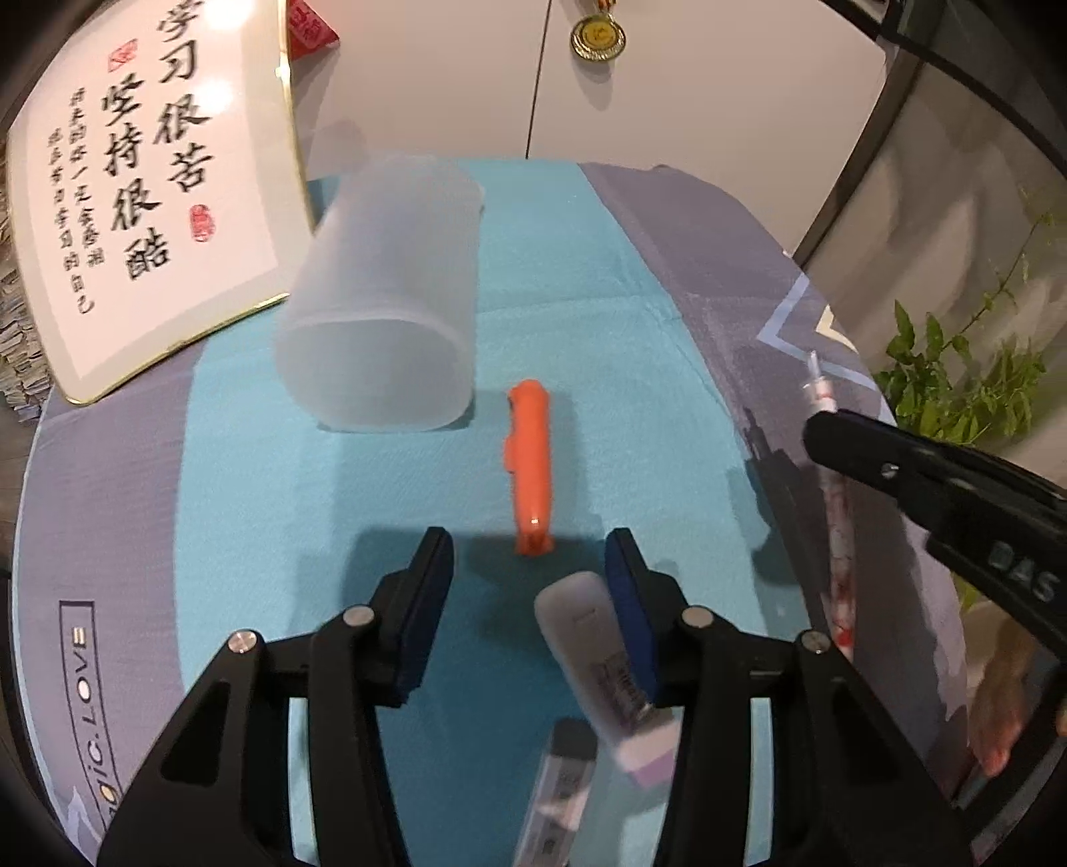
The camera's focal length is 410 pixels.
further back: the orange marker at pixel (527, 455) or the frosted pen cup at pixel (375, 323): The orange marker
